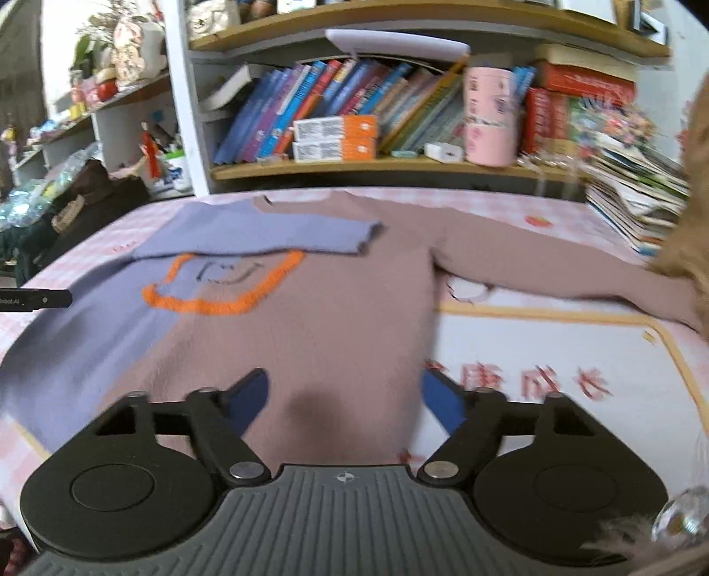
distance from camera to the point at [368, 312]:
23.2 cm
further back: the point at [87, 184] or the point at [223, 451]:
the point at [87, 184]
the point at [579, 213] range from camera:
38.4 cm
